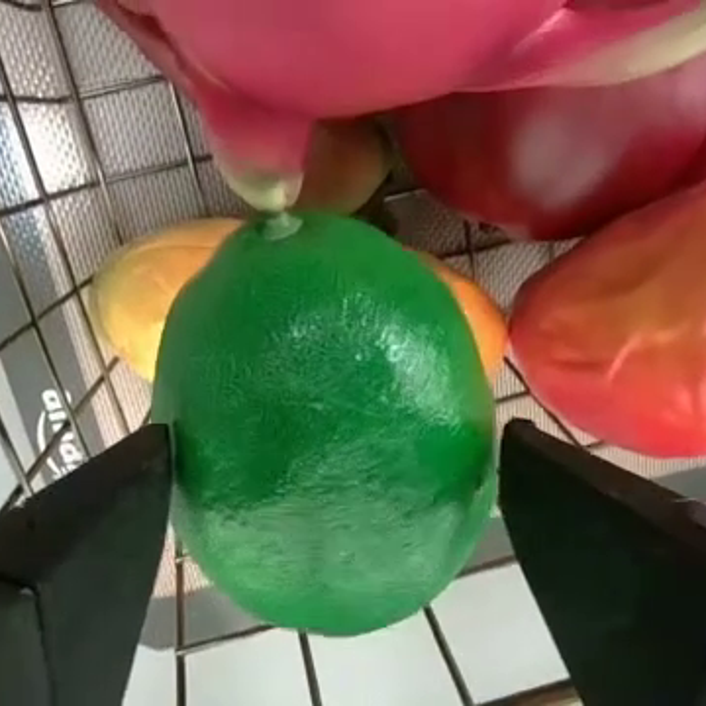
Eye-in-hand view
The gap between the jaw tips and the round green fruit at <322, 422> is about 18 mm.
